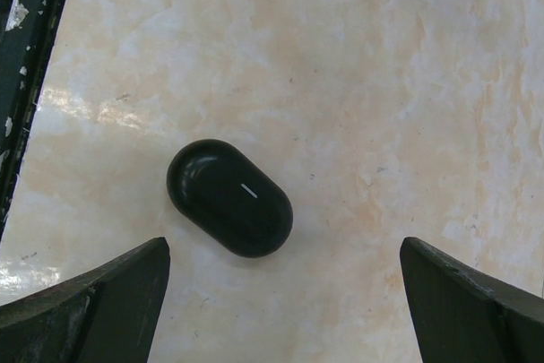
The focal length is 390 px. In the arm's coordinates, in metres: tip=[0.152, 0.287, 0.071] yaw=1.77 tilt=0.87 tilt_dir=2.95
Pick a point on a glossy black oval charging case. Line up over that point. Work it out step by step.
Glossy black oval charging case: pixel (224, 194)
Spot straight below the gripper: (253, 231)
Offset right in the image ≈ -0.014 m
Offset up in the image ≈ 0.018 m
Image right, in the arm's axes = (cos(yaw), sin(yaw)) = (cos(1.77), sin(1.77)) = (-0.198, 0.980)
Image up, in the arm's axes = (-sin(yaw), cos(yaw)) = (-0.980, -0.198)
Move = offset right · image right + offset up · image up = -0.014 · (-0.198, 0.980) + 0.018 · (-0.980, -0.198) = (-0.015, -0.017) m
Target = tip + move = (0.152, 0.287) + (-0.015, -0.017) = (0.137, 0.270) m
Distance to move = √((-0.015)² + (-0.017)²) = 0.023 m
Lined up to begin with (within 0.02 m)? 0.023 ≥ 0.02, so no
